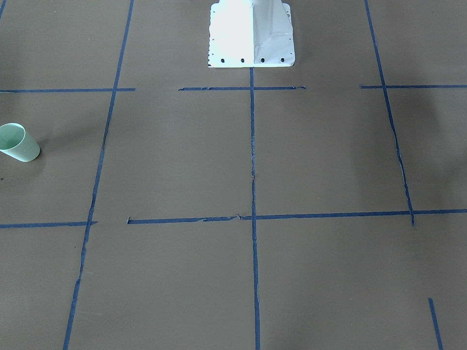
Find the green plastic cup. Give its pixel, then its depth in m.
(12, 139), 0.848 m
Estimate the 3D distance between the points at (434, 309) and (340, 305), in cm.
21.4
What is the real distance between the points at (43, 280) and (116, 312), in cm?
18.7
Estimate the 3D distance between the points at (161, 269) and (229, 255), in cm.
15.7
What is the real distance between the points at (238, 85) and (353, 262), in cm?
59.1
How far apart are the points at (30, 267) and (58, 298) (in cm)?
10.5
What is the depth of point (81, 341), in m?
0.708
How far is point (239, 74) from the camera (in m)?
1.013
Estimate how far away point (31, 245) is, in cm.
78.5
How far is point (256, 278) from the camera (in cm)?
77.5
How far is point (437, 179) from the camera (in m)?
0.896
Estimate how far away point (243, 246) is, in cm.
80.4
